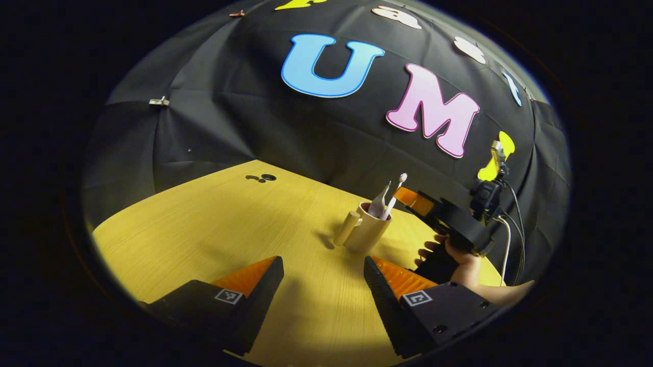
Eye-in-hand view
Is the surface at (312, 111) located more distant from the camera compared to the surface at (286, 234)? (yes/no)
yes

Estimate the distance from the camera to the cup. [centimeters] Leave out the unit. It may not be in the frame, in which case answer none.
29.1

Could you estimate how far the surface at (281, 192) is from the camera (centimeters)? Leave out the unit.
45.7

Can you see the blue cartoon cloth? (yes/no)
no

